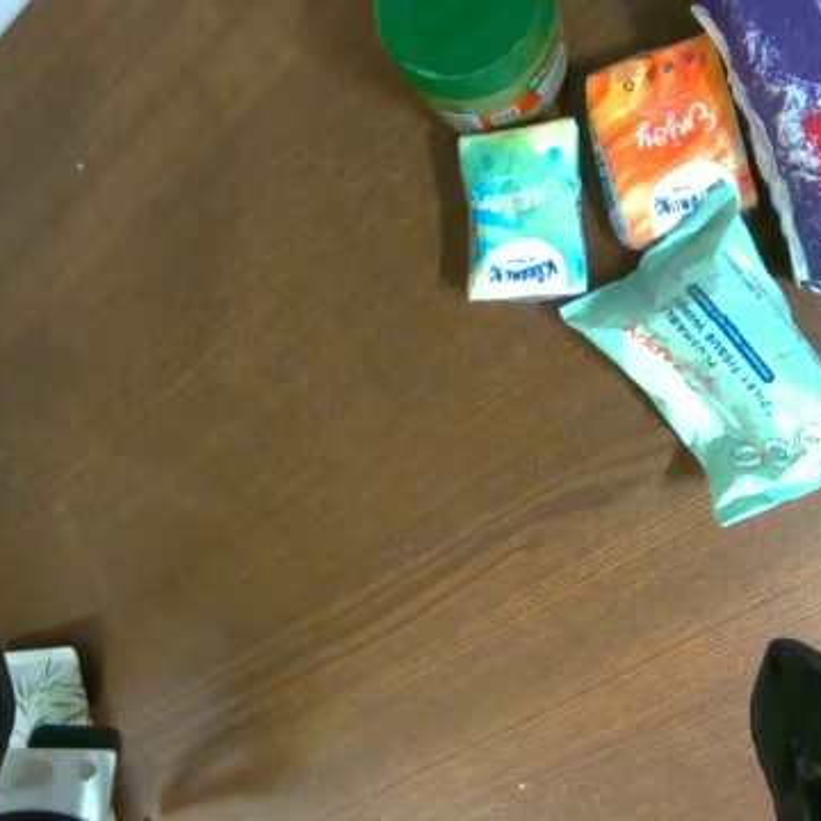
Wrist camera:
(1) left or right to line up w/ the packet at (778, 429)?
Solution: Right.
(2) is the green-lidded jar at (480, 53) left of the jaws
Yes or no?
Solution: No.
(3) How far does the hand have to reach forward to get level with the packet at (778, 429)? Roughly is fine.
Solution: Roughly 19 centimetres.
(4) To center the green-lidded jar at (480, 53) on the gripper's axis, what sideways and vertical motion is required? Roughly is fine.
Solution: 4 centimetres right, then 8 centimetres up.
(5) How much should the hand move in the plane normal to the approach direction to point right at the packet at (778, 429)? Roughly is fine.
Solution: 16 centimetres right, then 6 centimetres down.
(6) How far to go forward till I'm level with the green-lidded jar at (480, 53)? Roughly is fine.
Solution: Roughly 23 centimetres.
